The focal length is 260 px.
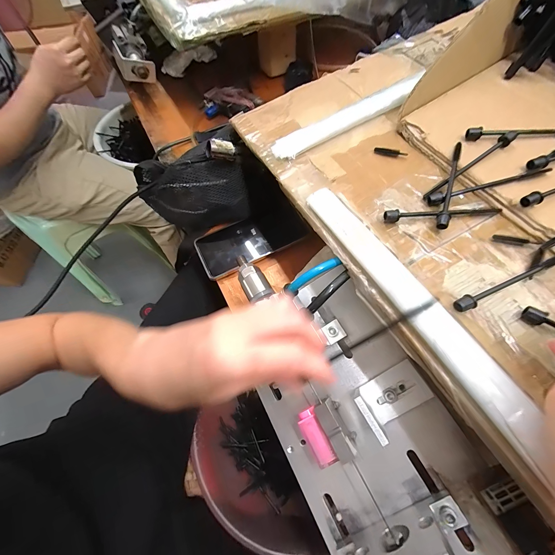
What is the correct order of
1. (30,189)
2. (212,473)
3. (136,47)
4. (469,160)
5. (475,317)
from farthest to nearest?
(30,189) > (136,47) > (212,473) > (469,160) > (475,317)

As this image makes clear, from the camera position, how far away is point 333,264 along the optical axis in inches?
9.30

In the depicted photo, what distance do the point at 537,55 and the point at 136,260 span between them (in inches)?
59.42

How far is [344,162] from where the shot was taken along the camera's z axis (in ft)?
0.937

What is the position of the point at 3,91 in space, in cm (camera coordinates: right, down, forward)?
(-57.3, -38.9, 54.6)

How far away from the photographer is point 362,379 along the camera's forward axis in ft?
0.867

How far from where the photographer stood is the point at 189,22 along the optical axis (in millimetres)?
416

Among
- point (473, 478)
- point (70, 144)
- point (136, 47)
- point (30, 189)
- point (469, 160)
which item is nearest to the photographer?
point (473, 478)

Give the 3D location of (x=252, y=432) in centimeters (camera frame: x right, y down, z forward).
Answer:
(-4.7, 29.3, 49.4)

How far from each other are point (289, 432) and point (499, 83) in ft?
1.429

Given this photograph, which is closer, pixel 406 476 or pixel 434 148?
pixel 406 476

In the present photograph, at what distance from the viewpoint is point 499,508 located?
194 mm

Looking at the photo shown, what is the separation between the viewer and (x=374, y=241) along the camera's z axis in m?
0.221

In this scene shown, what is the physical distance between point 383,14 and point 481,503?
0.762 metres

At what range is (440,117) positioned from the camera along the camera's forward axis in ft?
0.913

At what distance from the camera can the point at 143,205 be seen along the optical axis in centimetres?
73.4

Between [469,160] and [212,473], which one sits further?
[212,473]

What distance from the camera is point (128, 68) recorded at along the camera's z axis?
0.503m

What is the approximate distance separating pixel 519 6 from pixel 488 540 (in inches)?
19.40

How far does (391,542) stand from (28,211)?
972 millimetres

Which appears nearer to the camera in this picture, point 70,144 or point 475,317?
point 475,317

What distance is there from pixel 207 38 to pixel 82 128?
746 millimetres

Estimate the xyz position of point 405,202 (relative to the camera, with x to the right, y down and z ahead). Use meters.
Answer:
(0.124, -0.073, 0.253)
